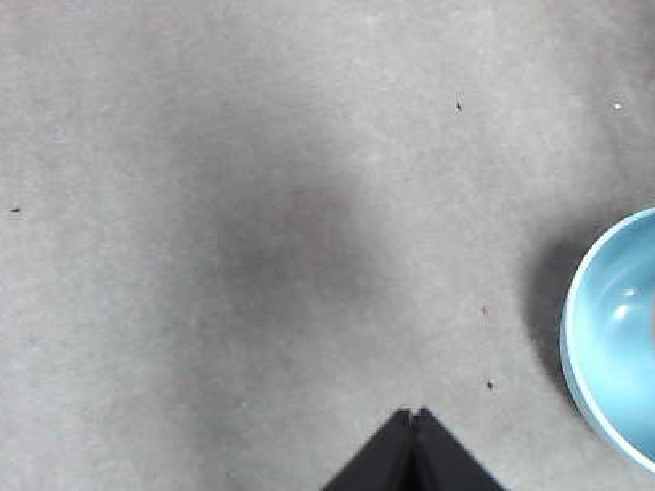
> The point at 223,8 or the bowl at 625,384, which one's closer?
the bowl at 625,384
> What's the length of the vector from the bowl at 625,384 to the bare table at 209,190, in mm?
approx. 218 millimeters
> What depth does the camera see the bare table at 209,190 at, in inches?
approx. 14.2 inches
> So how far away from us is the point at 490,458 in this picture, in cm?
approx. 31.7 centimeters
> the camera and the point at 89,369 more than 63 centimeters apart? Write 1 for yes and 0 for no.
0
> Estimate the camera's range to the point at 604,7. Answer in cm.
approx. 40.2 centimeters
